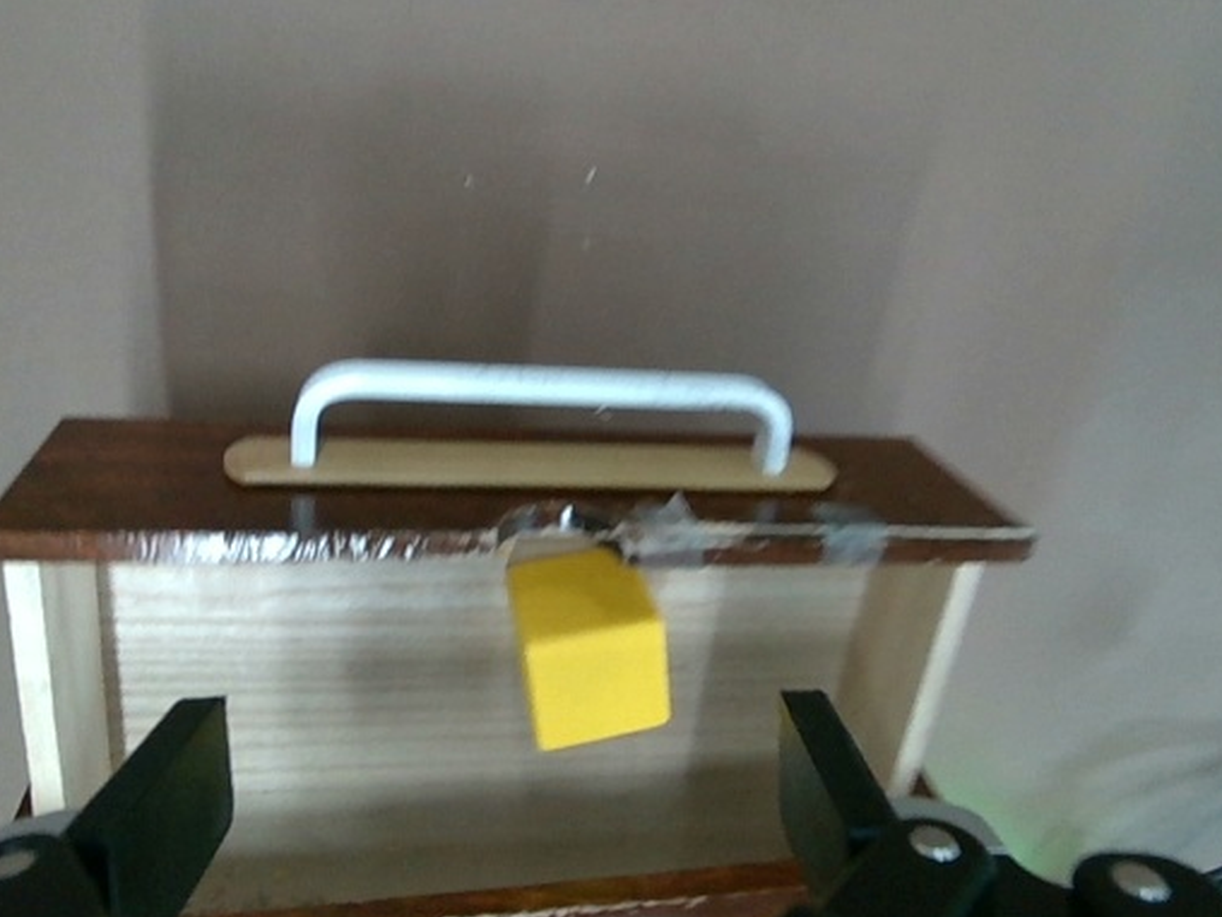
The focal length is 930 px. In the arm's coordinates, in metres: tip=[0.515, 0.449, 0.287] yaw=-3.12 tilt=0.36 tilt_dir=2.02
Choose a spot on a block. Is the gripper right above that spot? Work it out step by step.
Block: at (585, 612)
Where the gripper would land: (455, 367)
Error right in the picture ≈ 0.039 m
Error up in the picture ≈ -0.091 m
Picture right, in the arm's axes = (cos(yaw), sin(yaw)) = (cos(-3.12), sin(-3.12)) = (-1.000, -0.022)
Picture up, in the arm's axes = (-sin(yaw), cos(yaw)) = (0.022, -1.000)
Move = error right × picture right + error up × picture up = 0.039 × (-1.000, -0.022) + (-0.091) × (0.022, -1.000) = (-0.041, 0.090) m
New position = tip + move = (0.515, 0.449) + (-0.041, 0.090) = (0.474, 0.539) m
Distance to move = √((-0.041)² + 0.090²) = 0.099 m
Lined up (within 0.02 m)? 0.099 ≥ 0.02, so no
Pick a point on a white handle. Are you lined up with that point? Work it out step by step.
White handle: at (359, 379)
Where the gripper would land: (455, 367)
Error right in the picture ≈ -0.029 m
Error up in the picture ≈ 0.000 m
Picture right, in the arm's axes = (cos(yaw), sin(yaw)) = (cos(-3.12), sin(-3.12)) = (-1.000, -0.022)
Picture up, in the arm's axes = (-sin(yaw), cos(yaw)) = (0.022, -1.000)
Move = error right × picture right + error up × picture up = -0.029 × (-1.000, -0.022) + 0.000 × (0.022, -1.000) = (0.029, 0.001) m
New position = tip + move = (0.515, 0.449) + (0.029, 0.001) = (0.544, 0.450) m
Distance to move = √(0.029² + 0.001²) = 0.029 m
Lined up (within 0.02 m)? 0.029 ≥ 0.02, so no
